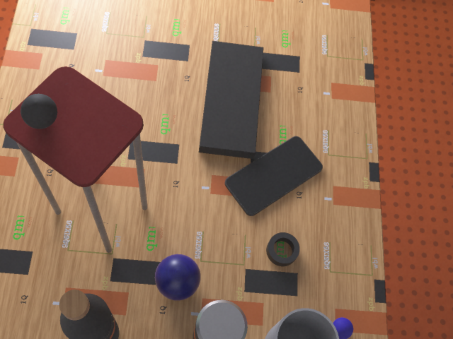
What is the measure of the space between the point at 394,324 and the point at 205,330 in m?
1.07

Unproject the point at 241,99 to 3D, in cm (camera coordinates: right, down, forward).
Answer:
(2.6, -12.0, 97.9)

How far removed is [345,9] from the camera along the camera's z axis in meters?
1.11

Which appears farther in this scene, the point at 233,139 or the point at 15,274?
the point at 233,139

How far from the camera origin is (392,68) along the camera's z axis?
2.00 m

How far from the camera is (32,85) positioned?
0.98 metres

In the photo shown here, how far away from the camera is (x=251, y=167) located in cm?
94.7

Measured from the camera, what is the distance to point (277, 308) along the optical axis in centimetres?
86.6

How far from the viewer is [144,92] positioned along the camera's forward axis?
39.21 inches

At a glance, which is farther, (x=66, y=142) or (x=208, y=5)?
(x=208, y=5)

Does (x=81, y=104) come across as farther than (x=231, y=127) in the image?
No

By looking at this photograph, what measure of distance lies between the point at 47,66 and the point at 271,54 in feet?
1.30

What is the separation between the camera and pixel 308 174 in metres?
0.95

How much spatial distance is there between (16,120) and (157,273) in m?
0.30

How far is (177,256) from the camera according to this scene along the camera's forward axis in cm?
82.7

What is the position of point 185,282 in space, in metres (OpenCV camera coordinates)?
(-0.057, 0.159, 0.808)

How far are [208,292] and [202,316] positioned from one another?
135 millimetres
